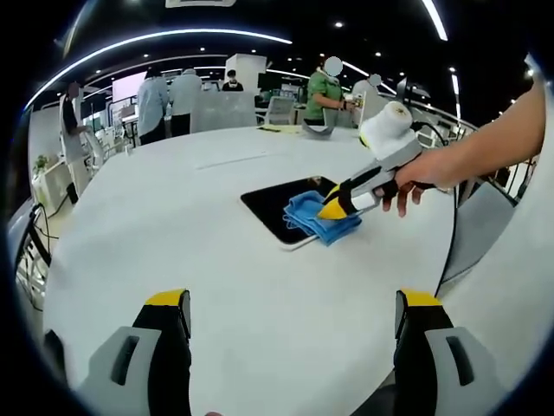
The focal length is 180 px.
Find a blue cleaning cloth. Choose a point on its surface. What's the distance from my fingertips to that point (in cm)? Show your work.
Where the fingertips would meet: at (283, 282), depth ≈ 12.4 cm
Blue cleaning cloth: at (303, 208), depth ≈ 30.2 cm
Forward = object depth − fingertip depth = 30.2 − 12.4 = 17.8 cm
Right of the fingertips ≈ 2.9 cm
Down from the fingertips ≈ -5.7 cm
Straight-line distance = √(forward² + right² + down²) = √(17.8² + 2.9² + (-5.7)²) = 18.9 cm
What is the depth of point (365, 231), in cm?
30.4
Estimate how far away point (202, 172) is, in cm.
44.7
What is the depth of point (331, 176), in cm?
49.3
